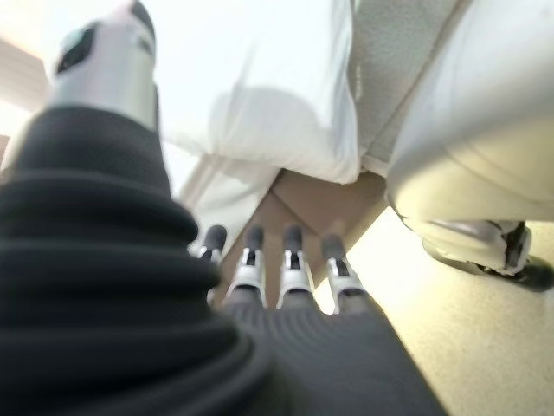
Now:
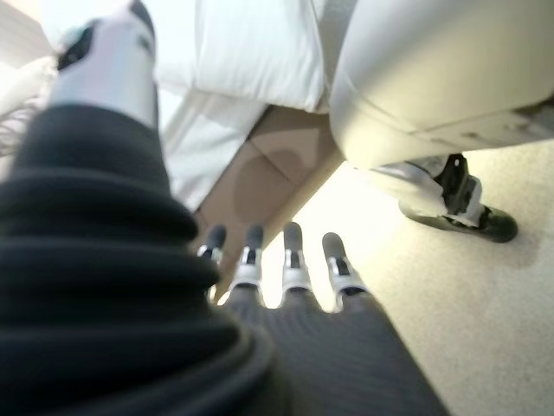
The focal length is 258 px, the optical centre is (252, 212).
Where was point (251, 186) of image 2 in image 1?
[277, 246]
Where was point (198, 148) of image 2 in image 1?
[217, 206]
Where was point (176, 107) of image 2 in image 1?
[193, 167]
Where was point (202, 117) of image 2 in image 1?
[220, 174]
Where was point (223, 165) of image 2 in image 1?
[245, 219]
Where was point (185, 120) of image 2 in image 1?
[203, 179]
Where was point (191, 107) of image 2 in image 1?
[209, 165]
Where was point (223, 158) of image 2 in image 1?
[244, 212]
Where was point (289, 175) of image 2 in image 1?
[320, 235]
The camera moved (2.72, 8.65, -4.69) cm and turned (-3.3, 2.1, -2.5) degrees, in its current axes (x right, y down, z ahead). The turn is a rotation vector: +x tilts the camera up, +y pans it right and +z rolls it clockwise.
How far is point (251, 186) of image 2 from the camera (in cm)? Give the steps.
Same point in image 1: (277, 246)
Lens distortion: small
With the camera's turn undone = (277, 246) rotated by (3.3, -2.1, 2.5) degrees = (266, 232)
Parallax in y = 232 - 186 = 46 px
Pixels from centre = 232 - 212 = 20 px
Depth = (focal length × move down - pixels from centre × move ahead) / parallax = (258 × 8.65 - 20 × (-4.69)) / 46 = (2231.7 - (-93.8)) / 46 = 2325.5 / 46 = 50.6 cm
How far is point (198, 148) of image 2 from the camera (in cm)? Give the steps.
Same point in image 1: (217, 206)
Lens distortion: small
With the camera's turn undone = (217, 206) rotated by (3.3, -2.1, 2.5) degrees = (208, 189)
Parallax in y = 189 - 148 = 41 px
Pixels from centre = 189 - 212 = -23 px
Depth = (focal length × move down - pixels from centre × move ahead) / parallax = (258 × 8.65 - (-23) × (-4.69)) / 41 = (2231.7 - 107.87) / 41 = 2123.83 / 41 = 51.8 cm
